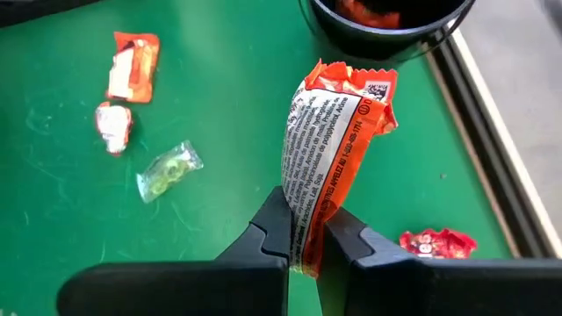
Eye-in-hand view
**Question:** Were the photo printed and hung upside down on a wall, which of the red candy located at <445, 245> or the packet located at <135, 58> would be seen nearer the floor?
a. the packet
b. the red candy
**Answer:** a. the packet

**Question:** If you extend the line from the red candy located at <445, 245> through the packet located at <135, 58> beyond the packet located at <135, 58>, does it keep heading left or right horizontally?
a. right
b. left
**Answer:** b. left

**Question:** If an outpainting tool extended the scene outward past the red candy located at <445, 245>, away from the packet located at <135, 58>, which border would grow, left or right?
a. left
b. right
**Answer:** b. right

